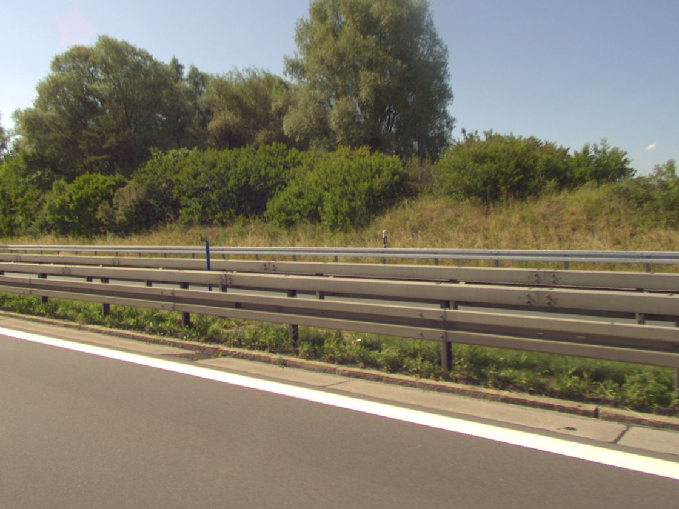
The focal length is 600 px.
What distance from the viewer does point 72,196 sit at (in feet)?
138

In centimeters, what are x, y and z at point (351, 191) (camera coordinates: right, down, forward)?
(51, -302, 3028)

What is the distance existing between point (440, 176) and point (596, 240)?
9956 millimetres

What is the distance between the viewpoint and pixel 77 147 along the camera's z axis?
51.9 metres

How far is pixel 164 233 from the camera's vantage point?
1462 inches

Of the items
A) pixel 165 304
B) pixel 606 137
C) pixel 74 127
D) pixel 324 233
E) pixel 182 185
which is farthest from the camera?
pixel 74 127

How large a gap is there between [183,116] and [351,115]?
827 inches

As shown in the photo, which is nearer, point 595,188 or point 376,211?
point 595,188

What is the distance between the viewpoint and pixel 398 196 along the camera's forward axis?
3113cm

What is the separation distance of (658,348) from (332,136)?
45661 mm

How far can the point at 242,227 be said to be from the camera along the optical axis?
33.3 m

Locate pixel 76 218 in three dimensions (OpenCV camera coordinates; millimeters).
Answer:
(-19152, -2534, 41772)

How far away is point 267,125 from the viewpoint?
196 ft

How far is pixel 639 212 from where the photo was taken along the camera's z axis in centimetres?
2306

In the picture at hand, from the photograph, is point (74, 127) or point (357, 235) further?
point (74, 127)

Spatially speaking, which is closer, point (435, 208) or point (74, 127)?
point (435, 208)

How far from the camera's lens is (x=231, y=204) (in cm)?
3520

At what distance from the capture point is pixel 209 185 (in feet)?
122

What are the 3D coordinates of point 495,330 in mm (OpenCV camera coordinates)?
(1400, 673, 5854)

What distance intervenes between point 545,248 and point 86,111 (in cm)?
3926

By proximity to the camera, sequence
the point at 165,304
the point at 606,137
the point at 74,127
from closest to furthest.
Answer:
the point at 165,304 → the point at 606,137 → the point at 74,127

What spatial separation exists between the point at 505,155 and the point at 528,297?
22434 mm

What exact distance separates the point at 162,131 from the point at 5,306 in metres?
42.5
